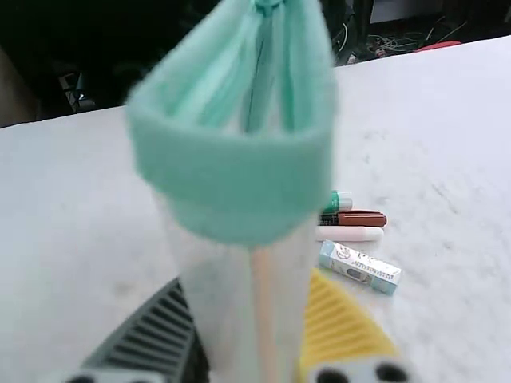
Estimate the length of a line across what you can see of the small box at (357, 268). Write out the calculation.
Actual span: about 2.1 cm
Edges: (353, 278), (364, 254)
Span in the image = sqrt((364 - 353)^2 + (278 - 254)^2) = 26 px
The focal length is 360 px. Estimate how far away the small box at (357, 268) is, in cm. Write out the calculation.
Depth = focal length * actual span / span in the image = 360 * 2.1 / 26 = 29.1 cm
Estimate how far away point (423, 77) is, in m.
0.492
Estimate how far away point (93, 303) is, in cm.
27.1
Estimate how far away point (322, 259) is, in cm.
28.5
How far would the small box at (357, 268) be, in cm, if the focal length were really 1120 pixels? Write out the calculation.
Depth = focal length * actual span / span in the image = 1120 * 2.1 / 26 = 90.5 cm
